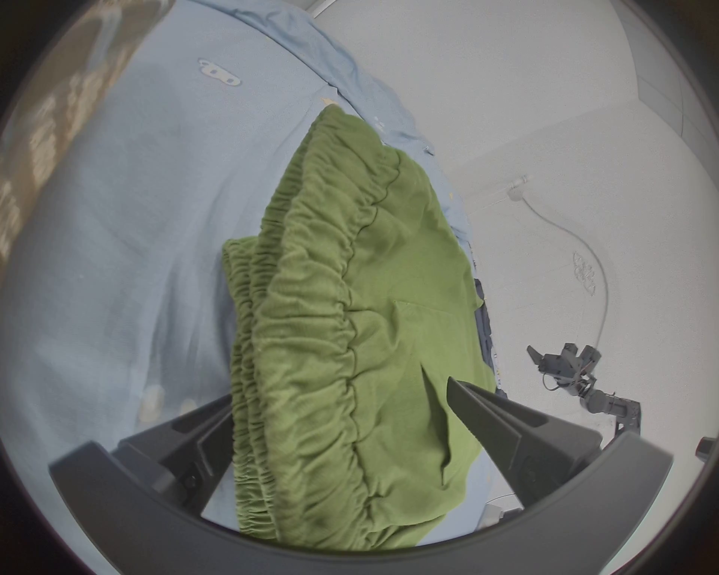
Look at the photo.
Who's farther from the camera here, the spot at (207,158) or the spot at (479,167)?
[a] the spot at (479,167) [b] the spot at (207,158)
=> [a]
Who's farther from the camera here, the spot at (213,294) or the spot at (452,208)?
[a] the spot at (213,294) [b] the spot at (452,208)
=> [b]
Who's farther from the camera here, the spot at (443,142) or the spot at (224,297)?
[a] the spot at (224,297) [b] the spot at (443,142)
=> [b]
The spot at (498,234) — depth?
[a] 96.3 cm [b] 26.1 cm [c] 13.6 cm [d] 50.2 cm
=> [a]
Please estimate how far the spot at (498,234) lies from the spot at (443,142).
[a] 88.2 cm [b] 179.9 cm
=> [a]
